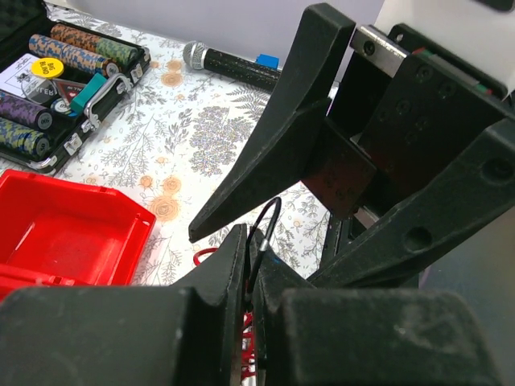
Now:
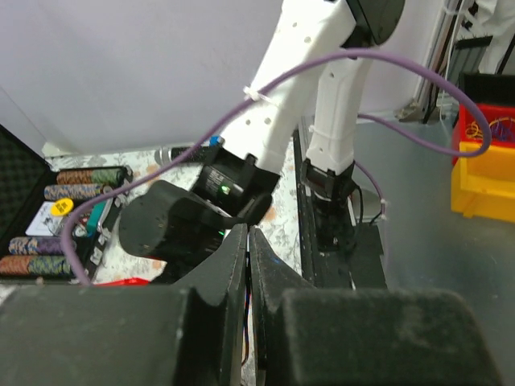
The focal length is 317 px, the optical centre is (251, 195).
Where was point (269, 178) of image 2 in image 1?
moved
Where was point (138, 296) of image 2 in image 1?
on the gripper
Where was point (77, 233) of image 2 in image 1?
[57, 107]
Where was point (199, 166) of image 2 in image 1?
[233, 85]
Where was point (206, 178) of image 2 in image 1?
moved
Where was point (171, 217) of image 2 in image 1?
moved
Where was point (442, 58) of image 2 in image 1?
out of view
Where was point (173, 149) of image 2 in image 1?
[209, 50]
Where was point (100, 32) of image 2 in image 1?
out of view
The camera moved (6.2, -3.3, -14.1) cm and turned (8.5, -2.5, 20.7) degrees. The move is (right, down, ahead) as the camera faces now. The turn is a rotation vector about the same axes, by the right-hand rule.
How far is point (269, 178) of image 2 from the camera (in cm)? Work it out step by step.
In image 1: it moved, so can't triangulate
Estimated depth ≈ 34.3 cm
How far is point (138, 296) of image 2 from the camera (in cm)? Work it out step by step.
In image 1: it moves with the camera, so can't triangulate
Estimated depth ≈ 3.3 cm
